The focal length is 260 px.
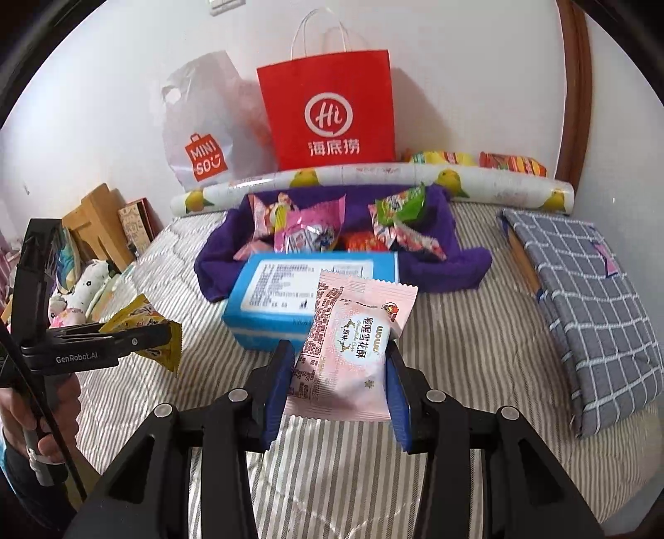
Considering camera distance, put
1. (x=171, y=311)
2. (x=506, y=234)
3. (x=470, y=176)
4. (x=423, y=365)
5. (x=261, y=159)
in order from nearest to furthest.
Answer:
(x=423, y=365), (x=171, y=311), (x=506, y=234), (x=470, y=176), (x=261, y=159)

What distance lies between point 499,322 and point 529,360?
5.6cm

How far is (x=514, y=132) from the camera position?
16.24 inches

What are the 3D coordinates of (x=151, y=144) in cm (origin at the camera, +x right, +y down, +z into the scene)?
(-54.8, -40.7, 52.3)

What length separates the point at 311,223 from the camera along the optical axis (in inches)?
11.44

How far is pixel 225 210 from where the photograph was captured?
0.49 m

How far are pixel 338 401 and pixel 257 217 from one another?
0.31 metres

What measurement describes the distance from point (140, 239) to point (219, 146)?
579 millimetres

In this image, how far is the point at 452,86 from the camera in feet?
1.25

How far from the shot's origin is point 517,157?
1.362 feet

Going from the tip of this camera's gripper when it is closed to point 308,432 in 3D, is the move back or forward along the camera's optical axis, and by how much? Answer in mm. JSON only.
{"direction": "forward", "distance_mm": 57}

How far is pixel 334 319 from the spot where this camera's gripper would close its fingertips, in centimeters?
2.5

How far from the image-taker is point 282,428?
0.622 ft

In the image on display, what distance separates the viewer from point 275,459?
169mm

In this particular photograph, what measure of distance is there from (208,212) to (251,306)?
0.38 meters

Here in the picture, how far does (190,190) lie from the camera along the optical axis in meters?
0.48

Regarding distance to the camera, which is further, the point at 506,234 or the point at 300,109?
the point at 300,109

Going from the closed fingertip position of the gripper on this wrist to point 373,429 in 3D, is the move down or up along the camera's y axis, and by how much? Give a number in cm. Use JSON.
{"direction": "down", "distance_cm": 8.4}

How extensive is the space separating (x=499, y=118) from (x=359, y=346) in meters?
0.61

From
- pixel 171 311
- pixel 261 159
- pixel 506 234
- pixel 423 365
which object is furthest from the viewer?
pixel 261 159

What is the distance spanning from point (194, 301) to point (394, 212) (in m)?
0.30

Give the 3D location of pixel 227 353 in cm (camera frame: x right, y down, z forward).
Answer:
(-11.7, 7.7, 24.9)

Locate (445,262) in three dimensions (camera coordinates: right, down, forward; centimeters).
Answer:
(11.9, -2.1, 26.1)

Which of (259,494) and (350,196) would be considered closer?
(259,494)

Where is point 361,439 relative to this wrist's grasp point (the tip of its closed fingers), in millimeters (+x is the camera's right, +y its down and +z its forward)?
(19, 91, 48)

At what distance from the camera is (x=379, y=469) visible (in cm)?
15.7

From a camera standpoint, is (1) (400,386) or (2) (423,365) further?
(2) (423,365)
